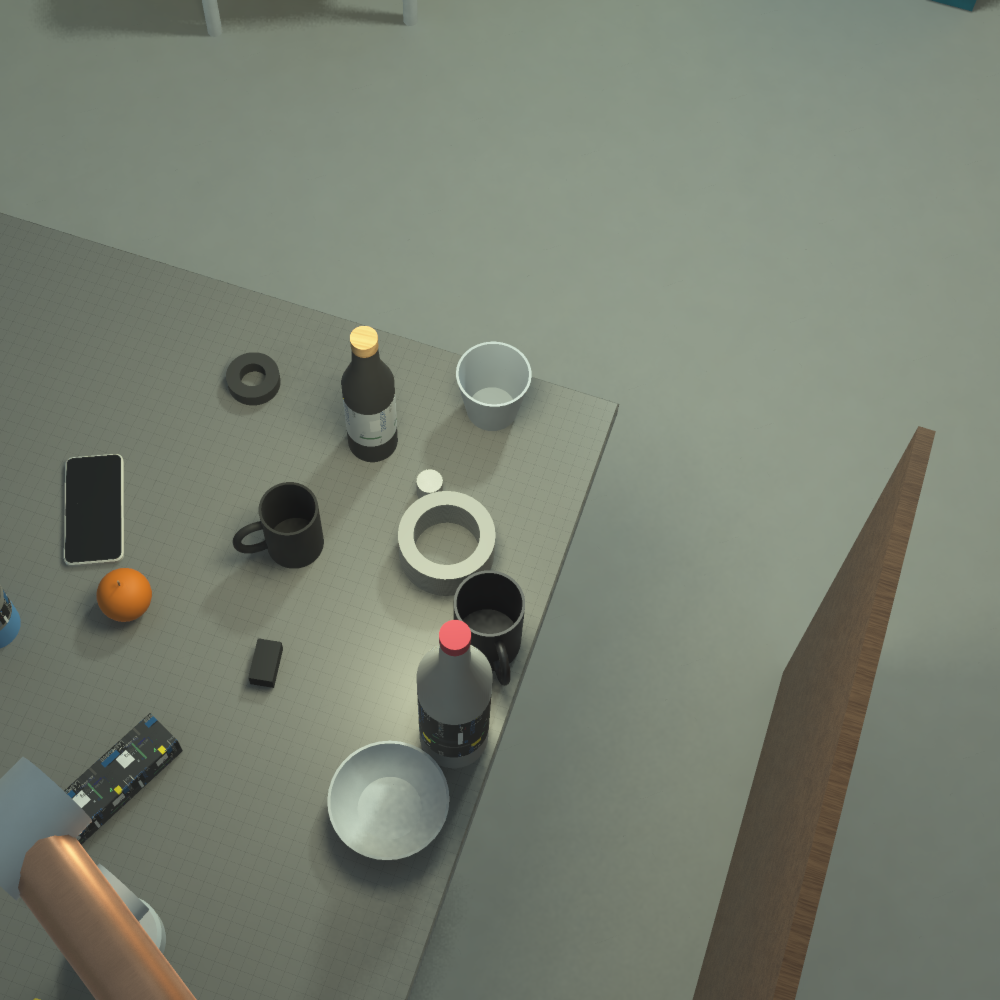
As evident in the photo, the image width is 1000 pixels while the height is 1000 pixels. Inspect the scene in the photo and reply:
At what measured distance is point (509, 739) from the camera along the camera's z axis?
243.6 cm

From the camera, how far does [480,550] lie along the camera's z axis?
1.786m

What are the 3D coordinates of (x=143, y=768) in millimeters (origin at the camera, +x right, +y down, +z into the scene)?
(-379, 285, 1671)

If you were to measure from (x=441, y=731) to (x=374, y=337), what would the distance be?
427 millimetres

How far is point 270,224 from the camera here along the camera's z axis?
2.854 m

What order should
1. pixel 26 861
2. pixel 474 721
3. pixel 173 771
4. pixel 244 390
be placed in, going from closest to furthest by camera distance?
pixel 26 861 < pixel 474 721 < pixel 173 771 < pixel 244 390

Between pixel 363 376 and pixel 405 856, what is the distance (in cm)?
51.9

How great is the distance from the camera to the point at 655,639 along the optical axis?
2517 millimetres

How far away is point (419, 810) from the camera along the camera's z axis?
66.72 inches

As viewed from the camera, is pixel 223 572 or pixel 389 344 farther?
pixel 389 344

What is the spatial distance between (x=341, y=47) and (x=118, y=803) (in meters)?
1.824

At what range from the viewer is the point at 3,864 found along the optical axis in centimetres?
105.1

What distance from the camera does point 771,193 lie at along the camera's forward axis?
2919 mm

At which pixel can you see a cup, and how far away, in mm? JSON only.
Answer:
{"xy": [493, 384], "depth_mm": 1928}

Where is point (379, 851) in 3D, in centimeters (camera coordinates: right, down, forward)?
(-12.7, 37.1, 165.8)

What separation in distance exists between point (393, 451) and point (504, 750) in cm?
71.1

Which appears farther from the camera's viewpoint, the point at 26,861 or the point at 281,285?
the point at 281,285

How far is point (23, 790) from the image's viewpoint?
1.068 m
